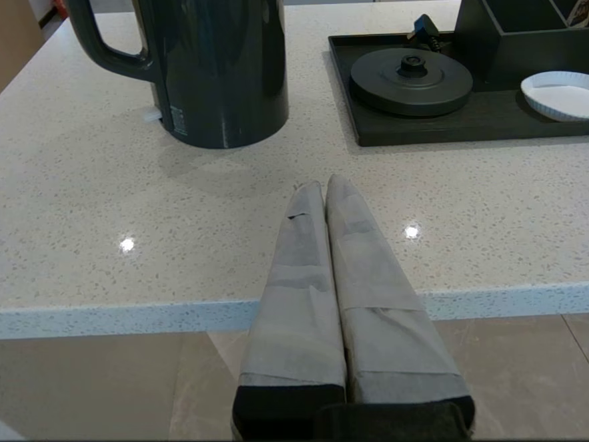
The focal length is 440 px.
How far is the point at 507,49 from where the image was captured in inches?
19.02

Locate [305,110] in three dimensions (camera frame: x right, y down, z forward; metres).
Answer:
(0.012, -0.126, 0.491)

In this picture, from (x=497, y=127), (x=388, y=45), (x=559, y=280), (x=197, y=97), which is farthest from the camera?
(x=388, y=45)

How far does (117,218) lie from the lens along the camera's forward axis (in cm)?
37.0

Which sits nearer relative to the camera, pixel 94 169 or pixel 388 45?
pixel 94 169

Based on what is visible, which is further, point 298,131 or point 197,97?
point 298,131

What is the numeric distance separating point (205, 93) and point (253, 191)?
96mm

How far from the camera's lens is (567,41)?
486mm

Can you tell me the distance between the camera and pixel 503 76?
50.6 cm

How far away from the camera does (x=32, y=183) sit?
40.5cm

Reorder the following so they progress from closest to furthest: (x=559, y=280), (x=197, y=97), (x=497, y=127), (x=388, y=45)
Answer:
(x=559, y=280) → (x=197, y=97) → (x=497, y=127) → (x=388, y=45)

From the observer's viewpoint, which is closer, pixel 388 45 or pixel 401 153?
pixel 401 153

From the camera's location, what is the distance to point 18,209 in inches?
14.95

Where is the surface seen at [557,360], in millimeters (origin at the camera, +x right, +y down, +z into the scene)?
(711, 379, 1183)

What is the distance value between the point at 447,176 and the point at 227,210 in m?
0.207

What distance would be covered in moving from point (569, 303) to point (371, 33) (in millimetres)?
469

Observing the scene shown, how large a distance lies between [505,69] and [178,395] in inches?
41.68

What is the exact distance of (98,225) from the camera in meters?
0.365

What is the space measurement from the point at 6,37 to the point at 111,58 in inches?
83.03

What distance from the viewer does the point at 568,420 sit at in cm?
108.3

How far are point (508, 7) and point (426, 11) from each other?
0.645 feet

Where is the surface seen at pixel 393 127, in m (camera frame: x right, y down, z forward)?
(0.103, -0.099, 0.458)

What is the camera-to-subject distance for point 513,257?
1.118ft
